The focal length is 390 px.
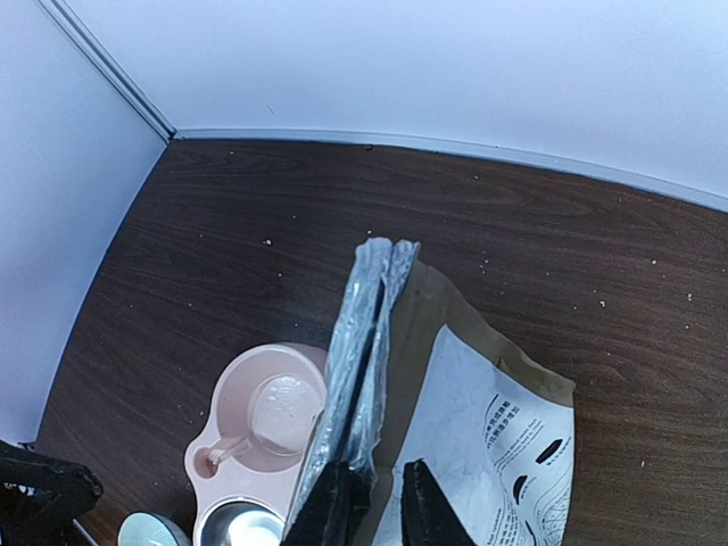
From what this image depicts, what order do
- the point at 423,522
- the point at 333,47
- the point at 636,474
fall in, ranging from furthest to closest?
the point at 333,47 → the point at 636,474 → the point at 423,522

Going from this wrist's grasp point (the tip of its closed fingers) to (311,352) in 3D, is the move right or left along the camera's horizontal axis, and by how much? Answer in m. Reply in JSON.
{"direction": "left", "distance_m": 0.061}

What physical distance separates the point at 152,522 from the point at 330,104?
0.588 meters

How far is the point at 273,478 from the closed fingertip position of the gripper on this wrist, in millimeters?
285

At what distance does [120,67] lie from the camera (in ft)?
1.822

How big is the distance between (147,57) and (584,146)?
2.271 ft

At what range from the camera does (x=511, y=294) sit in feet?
1.275

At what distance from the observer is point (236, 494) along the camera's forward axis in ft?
1.056

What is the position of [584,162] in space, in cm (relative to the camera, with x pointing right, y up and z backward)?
(27.6, 14.0, -43.2)

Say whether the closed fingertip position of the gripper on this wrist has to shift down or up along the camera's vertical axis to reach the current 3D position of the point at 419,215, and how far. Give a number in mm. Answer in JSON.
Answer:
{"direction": "up", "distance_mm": 120}

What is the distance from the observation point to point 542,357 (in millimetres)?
353

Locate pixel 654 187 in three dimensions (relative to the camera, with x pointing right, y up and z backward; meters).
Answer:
(0.361, 0.106, -0.388)

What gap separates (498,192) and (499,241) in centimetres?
6.7

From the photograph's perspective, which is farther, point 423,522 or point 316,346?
point 316,346

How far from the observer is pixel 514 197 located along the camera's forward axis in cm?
43.4

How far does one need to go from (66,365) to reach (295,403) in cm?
48.0

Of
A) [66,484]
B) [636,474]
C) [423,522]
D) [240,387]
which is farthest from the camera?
[240,387]

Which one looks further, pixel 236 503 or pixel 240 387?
pixel 240 387

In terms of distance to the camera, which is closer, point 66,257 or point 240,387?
point 240,387

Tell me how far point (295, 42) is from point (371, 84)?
0.115 m

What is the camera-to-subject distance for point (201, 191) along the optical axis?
23.11 inches

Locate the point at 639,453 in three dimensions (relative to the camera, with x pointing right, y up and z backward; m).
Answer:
(0.264, -0.178, -0.283)

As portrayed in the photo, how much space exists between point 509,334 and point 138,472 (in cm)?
50.3

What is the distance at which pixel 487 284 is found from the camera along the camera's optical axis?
1.313 ft

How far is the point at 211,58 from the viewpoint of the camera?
49.3 centimetres

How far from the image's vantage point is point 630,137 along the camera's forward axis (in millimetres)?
367

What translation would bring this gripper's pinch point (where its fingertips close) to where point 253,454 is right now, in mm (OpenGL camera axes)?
(-122, -135, -263)
